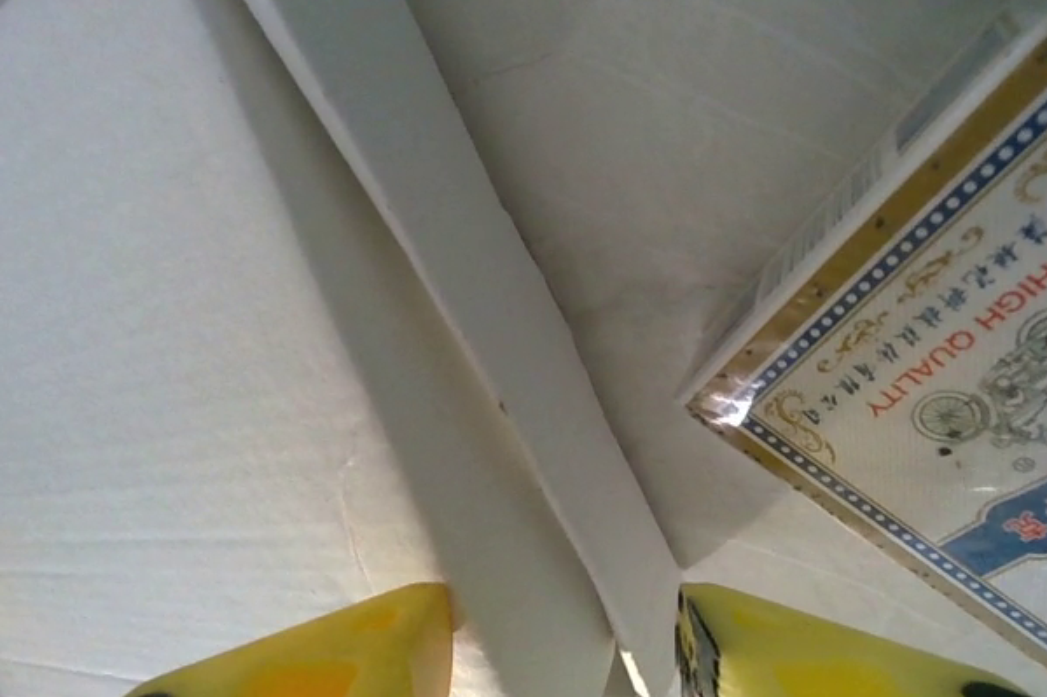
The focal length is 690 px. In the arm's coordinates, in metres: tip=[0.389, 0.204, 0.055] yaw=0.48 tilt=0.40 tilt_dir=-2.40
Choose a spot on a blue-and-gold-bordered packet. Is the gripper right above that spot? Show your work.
Blue-and-gold-bordered packet: pixel (979, 463)
Spot straight below the gripper: (630, 475)
Offset right in the image ≈ 0.045 m
Offset up in the image ≈ 0.025 m
Image right, in the arm's axes = (cos(yaw), sin(yaw)) = (cos(0.48), sin(0.48)) = (0.887, 0.462)
Image up, in the arm's axes = (-sin(yaw), cos(yaw)) = (-0.462, 0.887)
Move = offset right × image right + offset up × image up = 0.045 × (0.887, 0.462) + 0.025 × (-0.462, 0.887) = (0.028, 0.043) m
Target = tip + move = (0.389, 0.204) + (0.028, 0.043) = (0.417, 0.247) m
Distance to move = √(0.028² + 0.043²) = 0.051 m
Lined up (within 0.02 m)? 0.051 ≥ 0.02, so no
